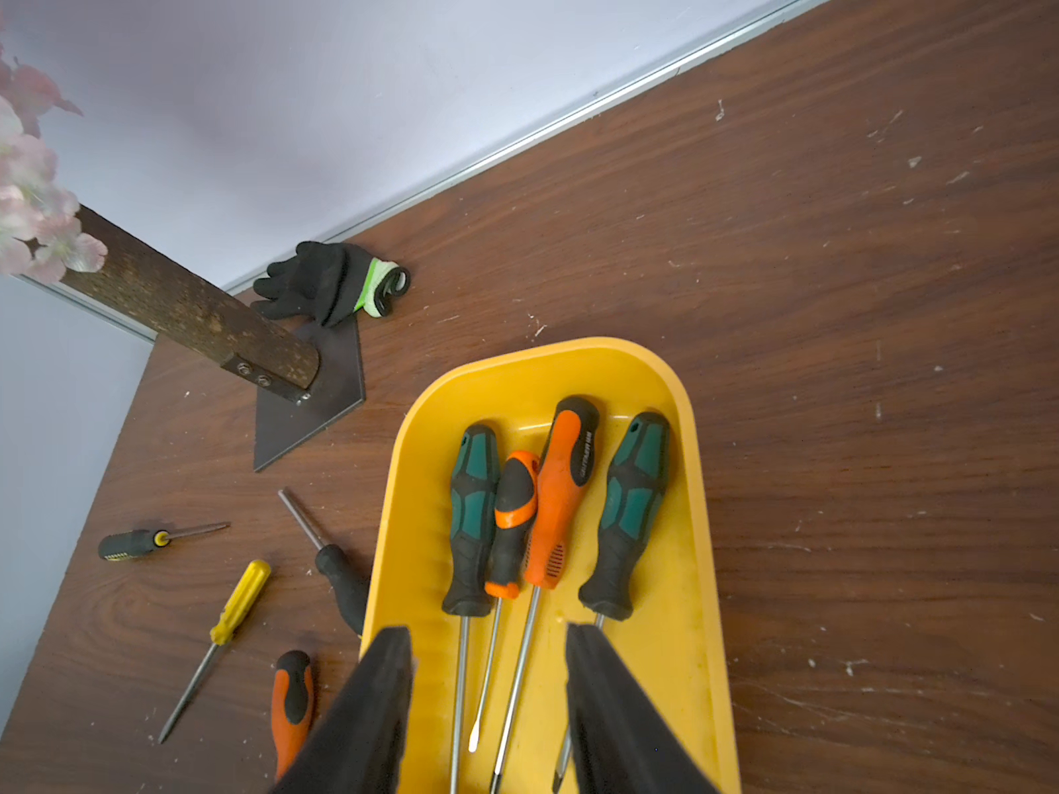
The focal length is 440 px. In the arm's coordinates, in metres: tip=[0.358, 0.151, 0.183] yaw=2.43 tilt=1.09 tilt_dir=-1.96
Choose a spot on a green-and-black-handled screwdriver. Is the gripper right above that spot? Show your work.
Green-and-black-handled screwdriver: pixel (640, 464)
Where the gripper would land: (644, 672)
Error right in the picture: about 0.020 m
Error up in the picture: about 0.086 m
Picture right, in the arm's axes = (cos(yaw), sin(yaw)) = (cos(2.43), sin(2.43)) = (-0.757, 0.653)
Picture up, in the arm's axes = (-sin(yaw), cos(yaw)) = (-0.653, -0.757)
Move = error right * picture right + error up * picture up = 0.020 * (-0.757, 0.653) + 0.086 * (-0.653, -0.757) = (-0.071, -0.052) m
Target = tip + move = (0.358, 0.151) + (-0.071, -0.052) = (0.287, 0.099) m
Distance to move = sqrt((-0.071)^2 + (-0.052)^2) = 0.088 m
Lined up (within 0.02 m)? 0.088 >= 0.02, so no
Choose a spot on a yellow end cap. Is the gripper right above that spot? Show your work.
Yellow end cap: pixel (251, 583)
Where the gripper would land: (644, 672)
Error right in the picture: about -0.305 m
Error up in the picture: about 0.059 m
Picture right, in the arm's axes = (cos(yaw), sin(yaw)) = (cos(2.43), sin(2.43)) = (-0.757, 0.653)
Picture up, in the arm's axes = (-sin(yaw), cos(yaw)) = (-0.653, -0.757)
Move = error right * picture right + error up * picture up = -0.305 * (-0.757, 0.653) + 0.059 * (-0.653, -0.757) = (0.192, -0.244) m
Target = tip + move = (0.358, 0.151) + (0.192, -0.244) = (0.550, -0.093) m
Distance to move = sqrt(0.192^2 + (-0.244)^2) = 0.310 m
Lined up (within 0.02 m)? 0.310 >= 0.02, so no
